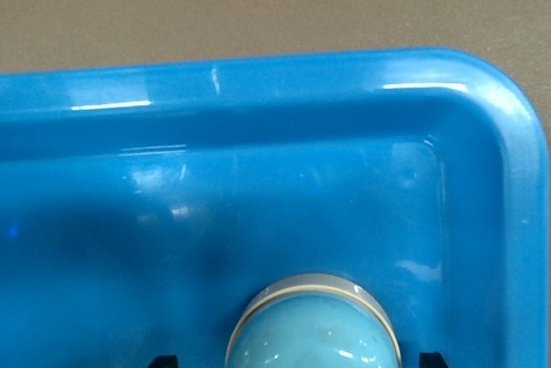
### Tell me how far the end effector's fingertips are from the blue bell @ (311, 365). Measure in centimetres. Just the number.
4.4

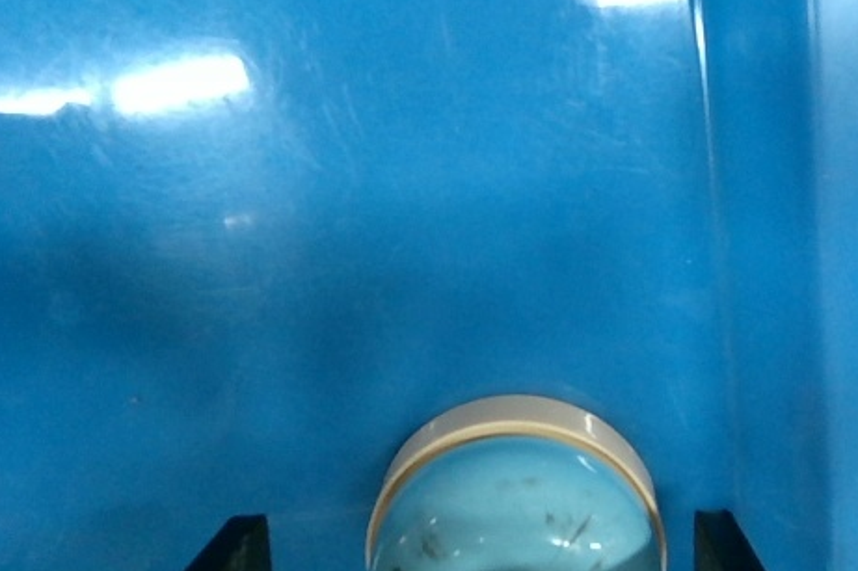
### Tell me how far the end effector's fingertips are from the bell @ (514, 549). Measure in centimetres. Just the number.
3.6

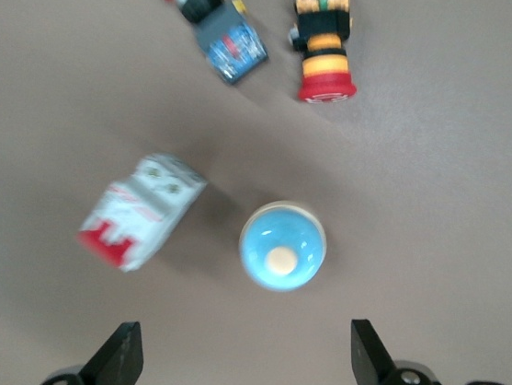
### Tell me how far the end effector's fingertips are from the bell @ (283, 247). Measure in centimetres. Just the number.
8.0

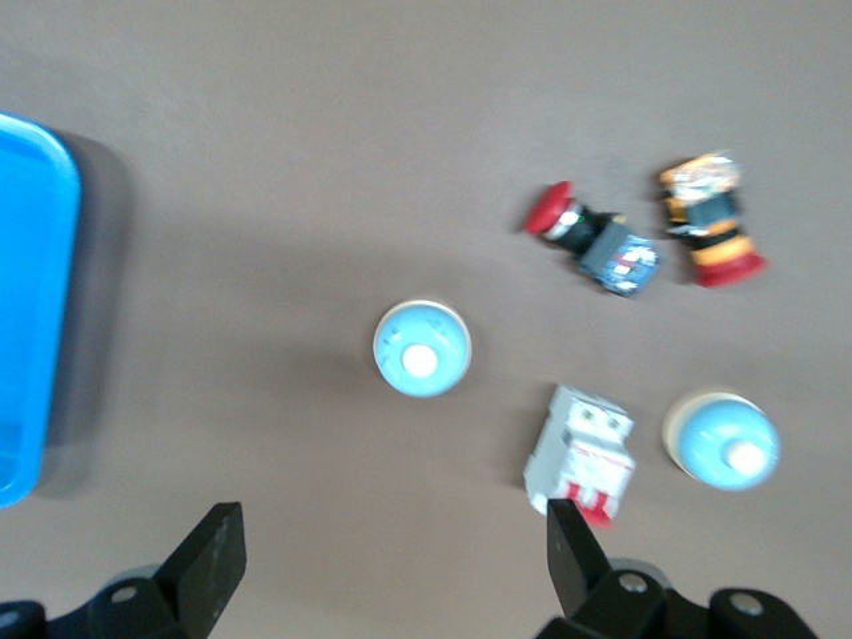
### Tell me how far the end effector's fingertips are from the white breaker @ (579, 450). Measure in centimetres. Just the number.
16.3

